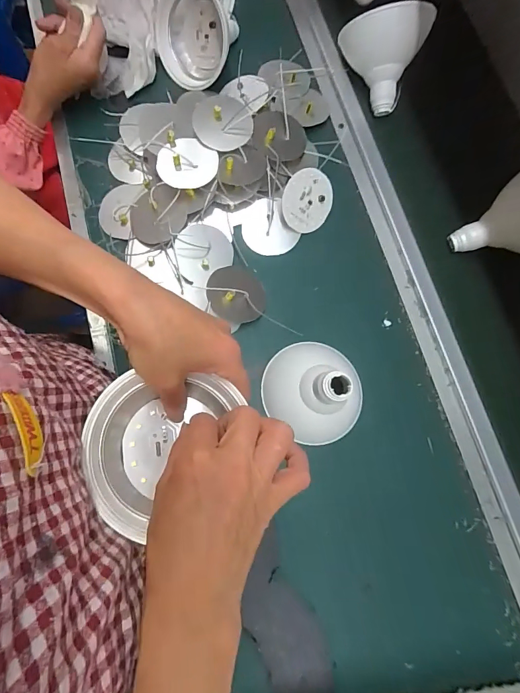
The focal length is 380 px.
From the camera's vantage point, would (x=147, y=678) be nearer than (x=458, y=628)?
Yes

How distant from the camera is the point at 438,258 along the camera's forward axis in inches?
21.74

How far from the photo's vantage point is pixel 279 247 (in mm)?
480

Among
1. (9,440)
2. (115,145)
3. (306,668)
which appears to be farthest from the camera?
(115,145)

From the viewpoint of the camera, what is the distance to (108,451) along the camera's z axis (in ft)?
0.872

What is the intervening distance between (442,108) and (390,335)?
333 mm

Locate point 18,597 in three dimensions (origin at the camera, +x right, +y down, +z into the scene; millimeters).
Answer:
(-85, 87, 127)

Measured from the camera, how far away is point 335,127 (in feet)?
1.708

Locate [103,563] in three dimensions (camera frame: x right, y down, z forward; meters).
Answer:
(-0.083, 0.111, 0.193)

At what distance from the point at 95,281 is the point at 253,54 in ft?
1.659

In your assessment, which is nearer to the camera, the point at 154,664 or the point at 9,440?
the point at 9,440

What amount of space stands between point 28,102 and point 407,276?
534mm

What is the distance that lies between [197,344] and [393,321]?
321 mm

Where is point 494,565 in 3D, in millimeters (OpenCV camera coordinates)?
(241, 228, 450)

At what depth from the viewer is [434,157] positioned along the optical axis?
0.551 m

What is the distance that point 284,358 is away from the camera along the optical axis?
1.481ft

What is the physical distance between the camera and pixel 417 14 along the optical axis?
458mm

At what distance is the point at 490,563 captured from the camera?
0.451 meters

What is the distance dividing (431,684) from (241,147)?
607 millimetres

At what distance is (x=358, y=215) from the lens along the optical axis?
497 millimetres

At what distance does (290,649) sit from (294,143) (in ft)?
1.882

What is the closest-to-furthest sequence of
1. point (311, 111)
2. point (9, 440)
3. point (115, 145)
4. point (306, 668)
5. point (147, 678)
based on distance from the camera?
point (9, 440) → point (147, 678) → point (306, 668) → point (115, 145) → point (311, 111)

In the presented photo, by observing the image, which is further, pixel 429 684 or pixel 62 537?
pixel 429 684
